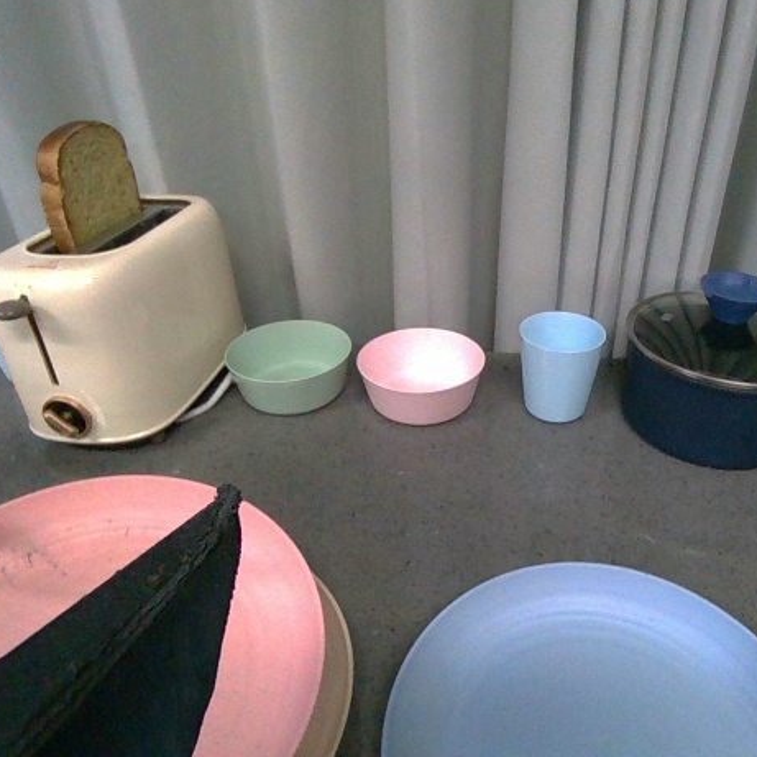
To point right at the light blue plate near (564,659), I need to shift 0.056 metres right and 0.269 metres down.
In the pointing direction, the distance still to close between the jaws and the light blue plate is 0.171 metres.
